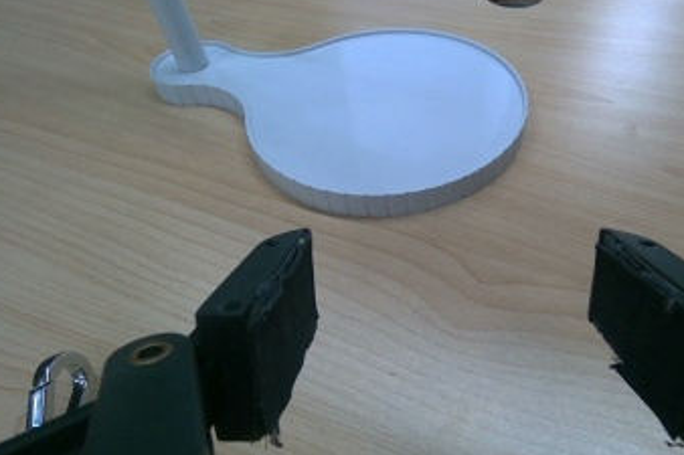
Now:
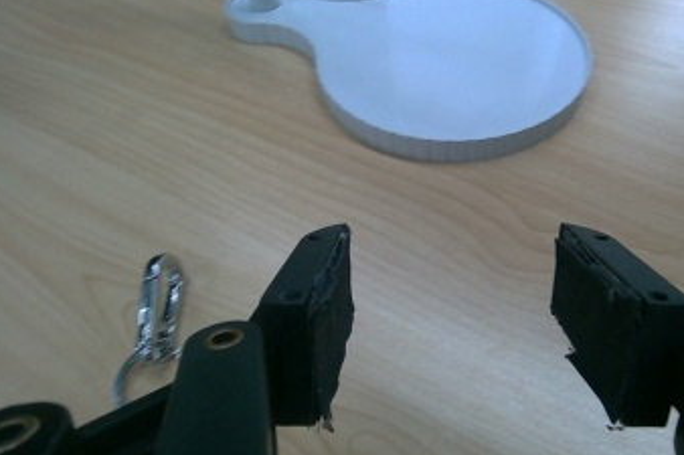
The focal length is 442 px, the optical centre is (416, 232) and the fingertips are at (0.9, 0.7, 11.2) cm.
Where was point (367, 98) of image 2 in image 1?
[299, 155]
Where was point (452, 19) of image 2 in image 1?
[387, 68]
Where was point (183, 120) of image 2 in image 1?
[101, 192]
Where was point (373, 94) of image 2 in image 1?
[305, 150]
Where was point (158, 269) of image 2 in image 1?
[51, 374]
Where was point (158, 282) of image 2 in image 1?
[53, 387]
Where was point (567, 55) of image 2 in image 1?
[504, 97]
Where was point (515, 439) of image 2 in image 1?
out of view
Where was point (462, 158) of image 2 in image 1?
[403, 211]
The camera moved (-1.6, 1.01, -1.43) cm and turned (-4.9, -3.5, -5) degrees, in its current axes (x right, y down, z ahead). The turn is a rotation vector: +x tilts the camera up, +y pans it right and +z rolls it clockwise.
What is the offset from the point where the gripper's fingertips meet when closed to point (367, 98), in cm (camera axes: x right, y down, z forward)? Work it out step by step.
Match in image 1: (299, 155)
Lens distortion: small
With the camera's turn undone = (299, 155) rotated by (4.9, 3.5, 5) degrees = (334, 108)
Shift in x = 334 − 367 = -33 px
Pixels from centre = 334 − 416 = -82 px
Depth = (focal length × move right − pixels from centre × move ahead) / shift = (442 × (-1.6) − (-82) × (-1.43)) / (-33) = (-707.2 − 117.26) / (-33) = -824.46 / (-33) = 25.0 cm
Right of the camera = (x − centre x) × depth / focal length = (367 − 416) × 25.0 / 442 = -2.8 cm
Down from the camera = (y − centre y) × depth / focal length = (98 − 232) × 25.0 / 442 = -7.6 cm
Offset = (right, down, depth) − fingertips = (-2.8, -7.6, 25.0) − (0.9, 0.7, 11.2) = (-3.7, -8.3, 13.8) cm
Between the fingers? no
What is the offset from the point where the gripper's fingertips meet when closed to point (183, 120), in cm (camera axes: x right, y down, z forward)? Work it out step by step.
Match in image 1: (101, 192)
Lens distortion: small
With the camera's turn undone = (101, 192) rotated by (4.9, 3.5, 5) degrees = (142, 130)
Shift in x = 142 − 183 = -41 px
Pixels from centre = 142 − 416 = -274 px
Depth = (focal length × move right − pixels from centre × move ahead) / shift = (442 × (-1.6) − (-274) × (-1.43)) / (-41) = (-707.2 − 391.82) / (-41) = -1099.02 / (-41) = 26.8 cm
Right of the camera ≈ -14.3 cm
Down from the camera ≈ -6.8 cm
Offset = (right, down, depth) − fingertips = (-14.3, -6.8, 26.8) − (0.9, 0.7, 11.2) = (-15.2, -7.5, 15.6) cm
Between the fingers? no
